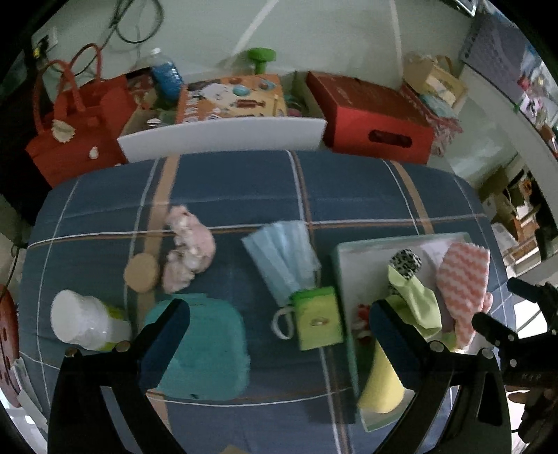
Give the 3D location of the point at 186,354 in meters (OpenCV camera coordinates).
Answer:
(-0.067, 0.083, 0.131)

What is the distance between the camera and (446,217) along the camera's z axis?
1.094ft

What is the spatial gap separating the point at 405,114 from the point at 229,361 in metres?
0.648

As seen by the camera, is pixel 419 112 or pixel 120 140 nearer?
pixel 120 140

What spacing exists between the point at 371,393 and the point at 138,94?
0.682 meters

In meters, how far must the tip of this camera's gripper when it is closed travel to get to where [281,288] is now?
0.100

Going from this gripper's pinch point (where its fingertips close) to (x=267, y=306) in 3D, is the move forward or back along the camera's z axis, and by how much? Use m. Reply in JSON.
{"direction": "forward", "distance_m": 0.105}

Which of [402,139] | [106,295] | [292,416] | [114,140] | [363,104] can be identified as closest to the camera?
[292,416]

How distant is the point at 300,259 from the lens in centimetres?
24.6

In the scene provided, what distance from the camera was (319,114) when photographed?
38.0 cm

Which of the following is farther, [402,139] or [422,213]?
[402,139]

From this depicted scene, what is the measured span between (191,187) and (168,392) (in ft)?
0.884

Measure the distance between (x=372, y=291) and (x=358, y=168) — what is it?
0.225m

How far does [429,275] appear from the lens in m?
0.270

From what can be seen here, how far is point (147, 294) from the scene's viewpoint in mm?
223

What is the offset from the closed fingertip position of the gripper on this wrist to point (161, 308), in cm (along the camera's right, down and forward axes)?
(-9.4, 2.0, 1.8)

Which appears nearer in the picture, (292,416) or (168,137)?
(292,416)

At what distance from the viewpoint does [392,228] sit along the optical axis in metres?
0.303

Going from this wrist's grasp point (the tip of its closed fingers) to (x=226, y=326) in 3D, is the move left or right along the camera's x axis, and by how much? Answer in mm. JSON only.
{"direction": "left", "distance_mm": 38}

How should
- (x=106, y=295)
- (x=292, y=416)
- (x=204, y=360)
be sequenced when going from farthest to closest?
1. (x=106, y=295)
2. (x=292, y=416)
3. (x=204, y=360)

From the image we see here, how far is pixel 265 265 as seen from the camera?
24.0 cm

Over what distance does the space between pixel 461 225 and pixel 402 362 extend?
1.416 feet

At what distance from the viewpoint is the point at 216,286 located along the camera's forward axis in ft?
0.784

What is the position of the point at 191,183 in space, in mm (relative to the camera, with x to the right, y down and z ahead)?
(-133, -87, 301)

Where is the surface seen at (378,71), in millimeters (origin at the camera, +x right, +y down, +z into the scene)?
(328, -551, 482)

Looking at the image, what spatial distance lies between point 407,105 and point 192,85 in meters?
0.613

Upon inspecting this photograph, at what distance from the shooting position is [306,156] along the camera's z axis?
1.163ft
